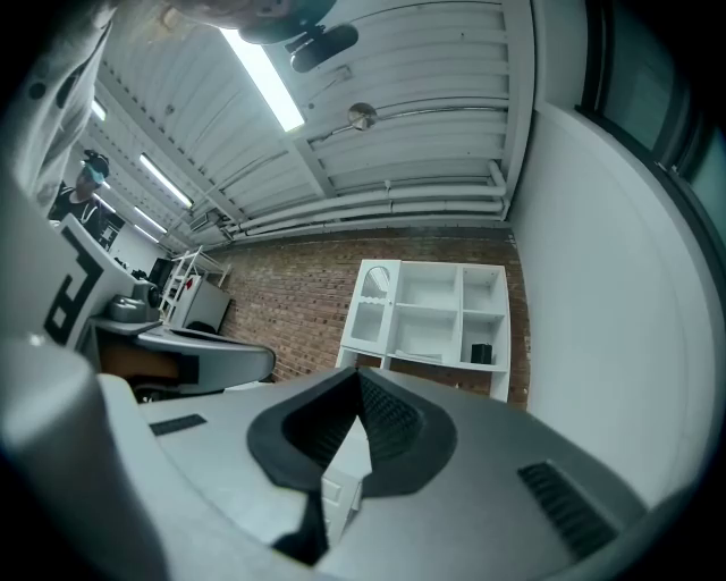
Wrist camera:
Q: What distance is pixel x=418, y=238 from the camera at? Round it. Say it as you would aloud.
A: One hundred sixty-two centimetres
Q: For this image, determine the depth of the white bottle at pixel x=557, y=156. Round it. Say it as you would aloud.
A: No white bottle visible
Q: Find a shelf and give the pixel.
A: x=432, y=300
